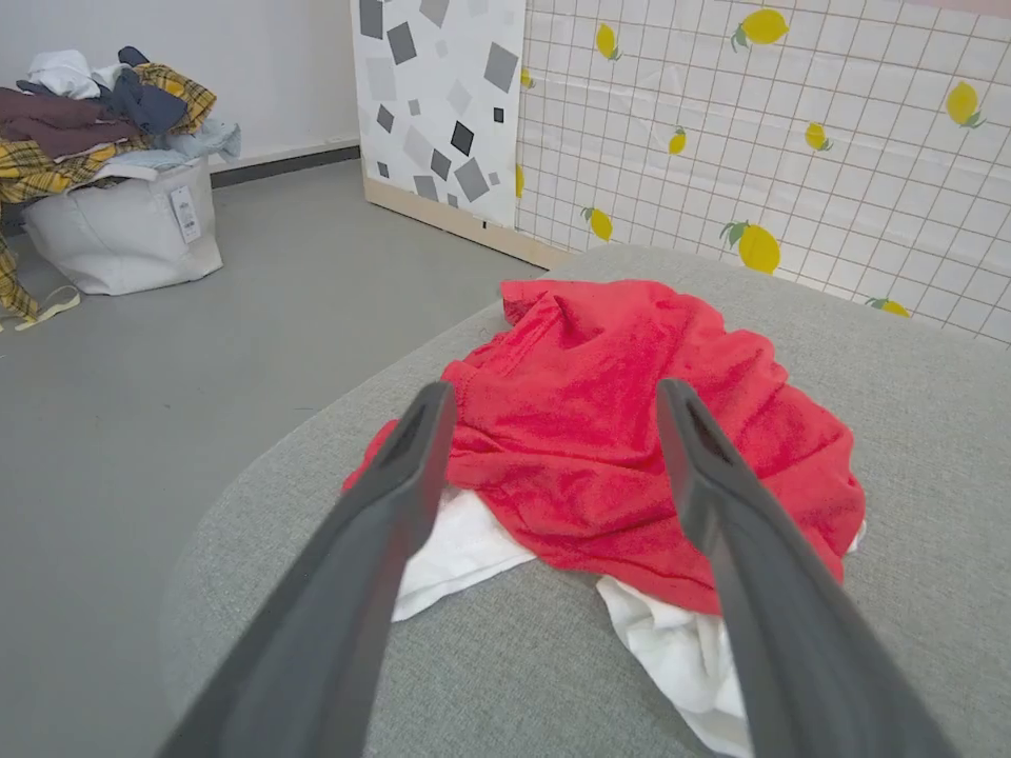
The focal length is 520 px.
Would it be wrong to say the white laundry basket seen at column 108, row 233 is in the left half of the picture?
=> No.
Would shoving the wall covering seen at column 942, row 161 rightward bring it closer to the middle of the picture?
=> No.
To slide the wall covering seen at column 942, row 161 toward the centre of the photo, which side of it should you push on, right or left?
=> Right.
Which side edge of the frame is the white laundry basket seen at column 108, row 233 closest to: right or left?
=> Left.
